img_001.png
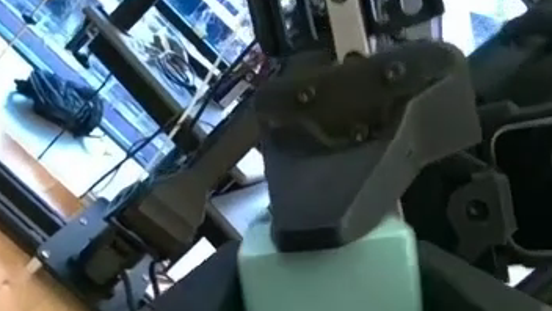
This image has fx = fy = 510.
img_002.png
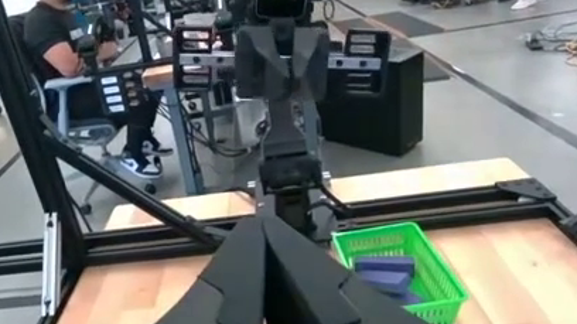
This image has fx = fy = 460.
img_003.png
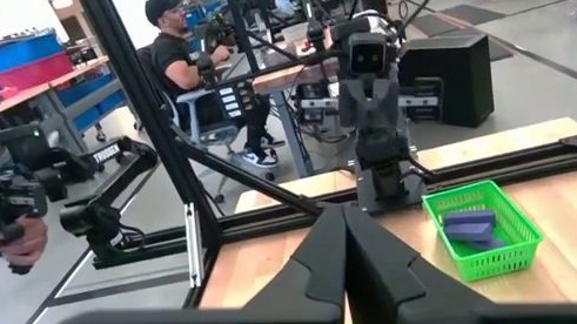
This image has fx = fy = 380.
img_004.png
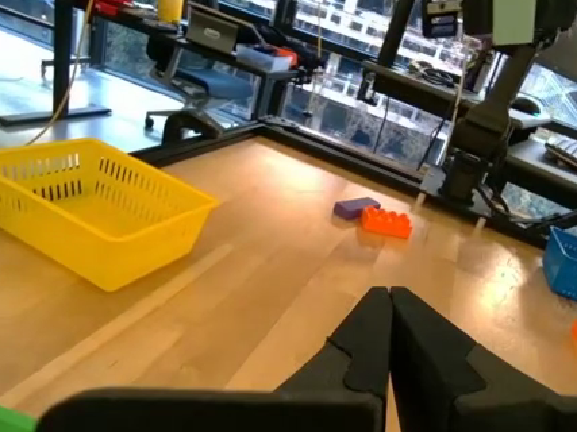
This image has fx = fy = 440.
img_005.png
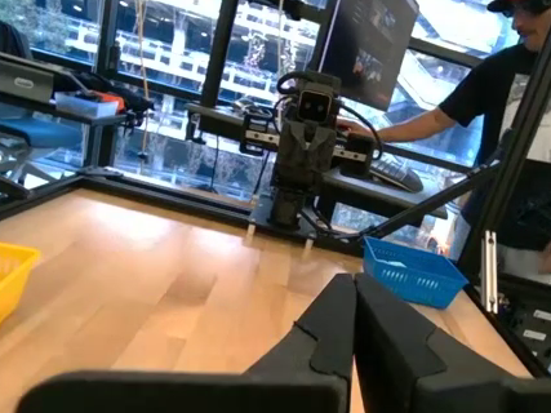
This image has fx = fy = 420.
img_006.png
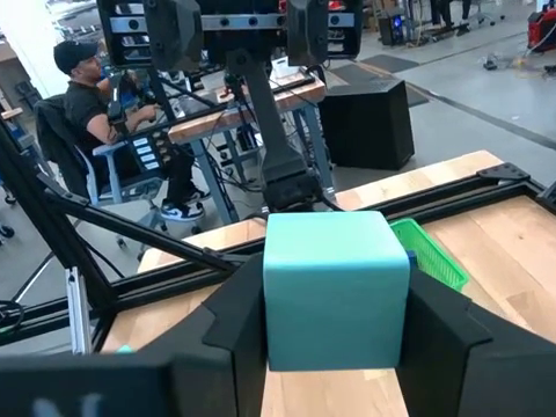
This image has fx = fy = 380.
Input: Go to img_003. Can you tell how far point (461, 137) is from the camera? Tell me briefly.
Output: About 230 cm.
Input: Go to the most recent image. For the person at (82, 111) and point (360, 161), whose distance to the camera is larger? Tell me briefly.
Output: point (360, 161)
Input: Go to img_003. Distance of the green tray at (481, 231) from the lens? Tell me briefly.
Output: It's about 53 cm away.
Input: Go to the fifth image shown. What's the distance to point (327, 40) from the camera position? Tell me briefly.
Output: It's 99 cm away.
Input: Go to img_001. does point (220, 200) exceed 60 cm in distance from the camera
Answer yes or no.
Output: yes
